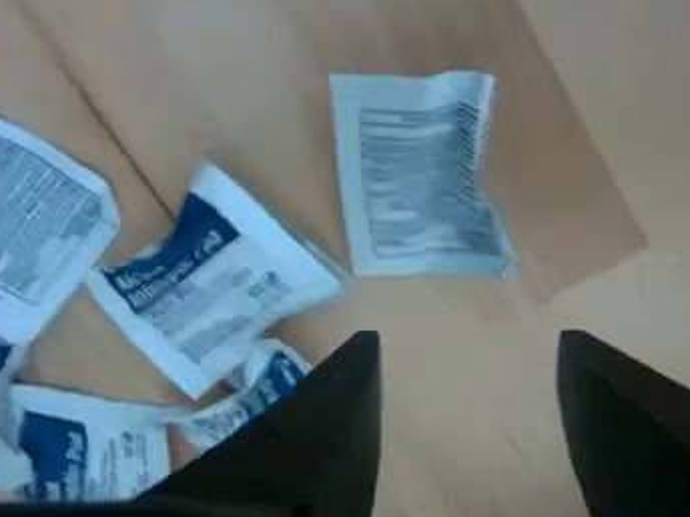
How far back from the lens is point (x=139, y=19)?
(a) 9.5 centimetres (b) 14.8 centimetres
b
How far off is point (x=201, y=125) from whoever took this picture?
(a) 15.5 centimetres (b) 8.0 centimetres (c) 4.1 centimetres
a
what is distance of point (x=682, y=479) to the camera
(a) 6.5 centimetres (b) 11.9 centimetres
a
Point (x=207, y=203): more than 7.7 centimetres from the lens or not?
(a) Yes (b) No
a
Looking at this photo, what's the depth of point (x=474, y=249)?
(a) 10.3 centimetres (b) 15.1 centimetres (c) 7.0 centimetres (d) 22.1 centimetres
b
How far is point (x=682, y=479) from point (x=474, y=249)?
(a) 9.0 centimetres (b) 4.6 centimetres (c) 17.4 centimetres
a
